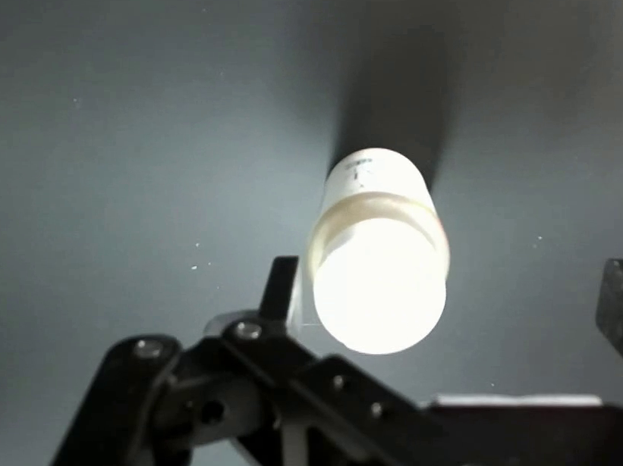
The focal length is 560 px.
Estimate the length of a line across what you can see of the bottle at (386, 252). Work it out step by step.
True span ≈ 4.8 cm
Opposite edges: (308, 244), (449, 259)
Span in pixels = sqrt((449 - 308)^2 + (259 - 244)^2) = 142 px
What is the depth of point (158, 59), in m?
0.26
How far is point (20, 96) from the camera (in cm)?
26.3
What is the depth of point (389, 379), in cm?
30.7
